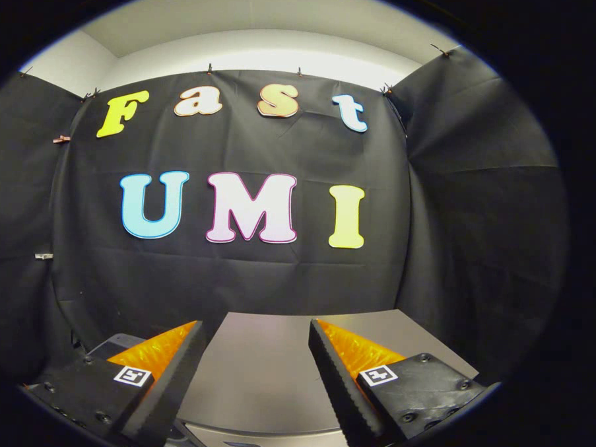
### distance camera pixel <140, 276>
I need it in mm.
Close to 656 mm.

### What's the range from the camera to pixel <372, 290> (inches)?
I'd say 33.5 in.

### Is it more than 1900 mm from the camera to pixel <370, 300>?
No.

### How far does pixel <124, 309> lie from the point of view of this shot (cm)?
That's 61.2 cm.

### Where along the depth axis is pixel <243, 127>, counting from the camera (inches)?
Looks like 32.7 in.

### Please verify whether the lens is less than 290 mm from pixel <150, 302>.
No.

